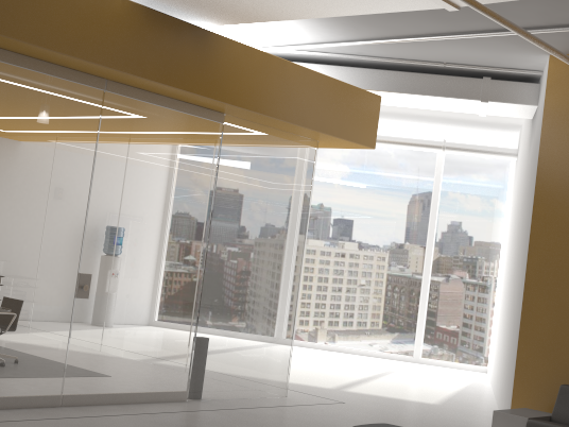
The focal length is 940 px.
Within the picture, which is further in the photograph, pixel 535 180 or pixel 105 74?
pixel 535 180

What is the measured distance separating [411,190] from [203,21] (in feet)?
33.6

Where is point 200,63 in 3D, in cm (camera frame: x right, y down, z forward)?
(-88, -156, 978)

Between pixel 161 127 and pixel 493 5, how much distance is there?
12.1ft

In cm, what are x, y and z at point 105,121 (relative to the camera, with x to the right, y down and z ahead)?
(-181, -93, 954)

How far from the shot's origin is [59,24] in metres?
8.46

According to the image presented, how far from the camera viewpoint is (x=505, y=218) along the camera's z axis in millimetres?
18339

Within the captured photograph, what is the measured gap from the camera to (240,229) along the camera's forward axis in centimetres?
1111

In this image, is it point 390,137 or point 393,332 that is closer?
point 390,137

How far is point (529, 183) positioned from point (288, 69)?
364 centimetres

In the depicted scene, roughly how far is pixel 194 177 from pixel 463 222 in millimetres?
9725

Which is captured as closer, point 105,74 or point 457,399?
point 105,74

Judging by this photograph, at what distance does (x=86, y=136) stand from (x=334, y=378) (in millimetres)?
6759

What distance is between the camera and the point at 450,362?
1887cm

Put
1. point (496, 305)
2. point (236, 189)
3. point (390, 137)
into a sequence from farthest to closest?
point (496, 305)
point (390, 137)
point (236, 189)

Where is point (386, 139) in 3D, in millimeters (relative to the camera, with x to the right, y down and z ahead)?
(1832, -1319, 16771)

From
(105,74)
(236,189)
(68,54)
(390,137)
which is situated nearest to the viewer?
(68,54)

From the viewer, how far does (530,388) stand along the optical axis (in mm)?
10711

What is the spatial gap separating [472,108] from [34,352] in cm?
690

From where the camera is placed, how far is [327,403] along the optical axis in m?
11.9

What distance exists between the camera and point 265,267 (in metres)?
11.5

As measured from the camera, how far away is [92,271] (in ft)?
31.3

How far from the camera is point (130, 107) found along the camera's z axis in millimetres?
9763
